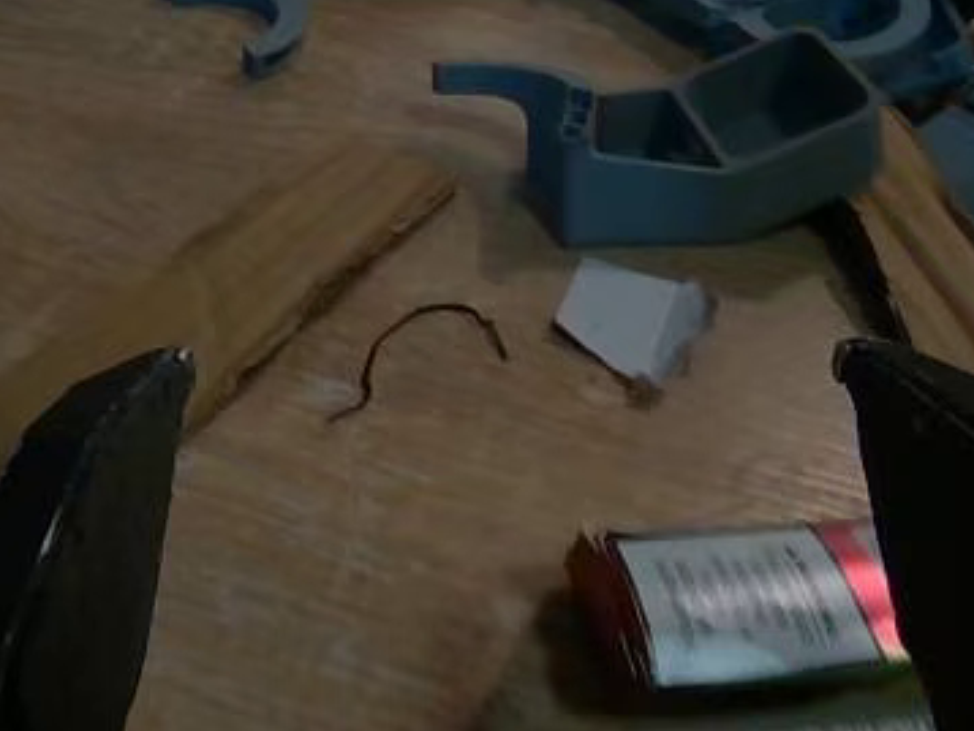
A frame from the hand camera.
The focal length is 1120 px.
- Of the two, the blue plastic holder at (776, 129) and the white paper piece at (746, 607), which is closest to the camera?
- the white paper piece
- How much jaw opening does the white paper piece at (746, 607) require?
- 2.7 cm
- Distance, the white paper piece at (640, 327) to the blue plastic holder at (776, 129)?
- 9.5 cm
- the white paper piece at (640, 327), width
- 3.5 cm
